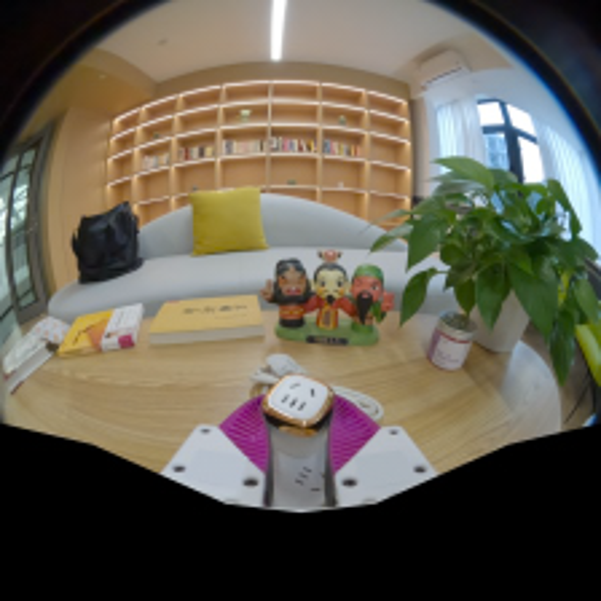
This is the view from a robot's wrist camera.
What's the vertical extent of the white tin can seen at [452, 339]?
6.9 centimeters

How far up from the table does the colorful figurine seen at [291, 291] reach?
11.5 centimeters

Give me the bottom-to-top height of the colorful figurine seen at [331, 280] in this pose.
12.2 centimeters

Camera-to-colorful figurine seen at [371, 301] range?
35.1 centimeters

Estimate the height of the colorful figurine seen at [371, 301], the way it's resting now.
11.2 centimeters

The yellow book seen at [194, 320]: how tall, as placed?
2.6 centimeters

